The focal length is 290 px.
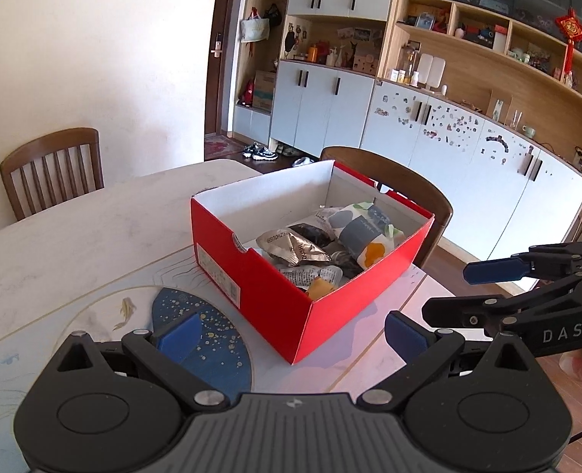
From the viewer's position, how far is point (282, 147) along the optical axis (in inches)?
109.42

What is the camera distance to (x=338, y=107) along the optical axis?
81.99 inches

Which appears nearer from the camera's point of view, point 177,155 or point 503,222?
point 177,155

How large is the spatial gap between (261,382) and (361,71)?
2.32 m

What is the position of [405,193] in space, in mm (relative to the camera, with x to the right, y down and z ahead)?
(331, -127, 780)

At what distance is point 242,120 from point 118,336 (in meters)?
3.01

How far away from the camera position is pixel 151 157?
119.7 centimetres

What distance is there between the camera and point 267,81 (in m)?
2.48

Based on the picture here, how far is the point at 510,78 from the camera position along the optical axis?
4.244 ft

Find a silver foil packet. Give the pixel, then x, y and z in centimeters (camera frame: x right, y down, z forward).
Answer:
(292, 246), at (0.2, 1.3, 36.7)

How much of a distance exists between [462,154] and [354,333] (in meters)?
1.73

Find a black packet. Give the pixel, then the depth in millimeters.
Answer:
[311,233], 435 millimeters

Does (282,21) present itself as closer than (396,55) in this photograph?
No

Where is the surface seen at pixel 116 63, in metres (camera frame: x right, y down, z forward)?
(-0.701, -0.702, 0.838)

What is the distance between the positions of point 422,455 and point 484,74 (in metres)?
2.26

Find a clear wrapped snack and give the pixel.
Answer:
[308,275]

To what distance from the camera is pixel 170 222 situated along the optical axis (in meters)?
0.47

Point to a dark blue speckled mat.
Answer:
(204, 334)

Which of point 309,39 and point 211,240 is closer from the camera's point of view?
point 211,240

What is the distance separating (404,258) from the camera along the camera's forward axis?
37.8 centimetres

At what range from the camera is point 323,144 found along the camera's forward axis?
7.658ft

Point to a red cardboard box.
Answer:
(258, 288)
